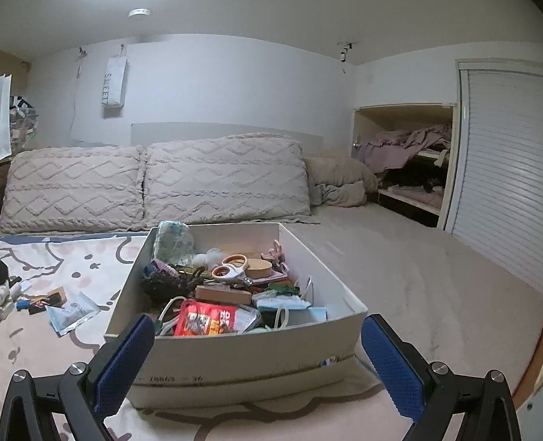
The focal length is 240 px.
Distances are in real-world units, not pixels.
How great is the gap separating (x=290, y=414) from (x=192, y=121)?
1.370 m

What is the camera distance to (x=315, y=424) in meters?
0.185

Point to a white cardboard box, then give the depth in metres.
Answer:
(241, 354), 0.193 metres

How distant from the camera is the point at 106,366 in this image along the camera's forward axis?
0.055 m

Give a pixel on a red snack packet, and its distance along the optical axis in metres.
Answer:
[209, 318], 0.250 metres

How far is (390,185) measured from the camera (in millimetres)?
1359

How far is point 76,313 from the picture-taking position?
28.5cm

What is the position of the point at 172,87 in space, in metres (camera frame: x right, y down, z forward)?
(-0.537, -0.760, 1.141)

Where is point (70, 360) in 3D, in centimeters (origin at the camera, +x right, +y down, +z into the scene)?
(-27.4, 18.2, 20.5)

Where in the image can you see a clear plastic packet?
(73,313)

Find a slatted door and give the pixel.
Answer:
(514,172)

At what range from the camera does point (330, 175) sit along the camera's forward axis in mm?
1231

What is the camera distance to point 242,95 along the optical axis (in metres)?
1.286

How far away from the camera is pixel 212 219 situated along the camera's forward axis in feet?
2.769

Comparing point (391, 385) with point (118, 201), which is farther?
point (118, 201)

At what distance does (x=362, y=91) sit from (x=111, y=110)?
155.5cm

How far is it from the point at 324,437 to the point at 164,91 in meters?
1.496

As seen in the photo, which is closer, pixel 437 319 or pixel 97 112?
pixel 437 319

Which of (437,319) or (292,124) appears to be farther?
(292,124)

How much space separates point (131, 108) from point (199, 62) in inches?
18.06

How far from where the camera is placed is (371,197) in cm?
135.7
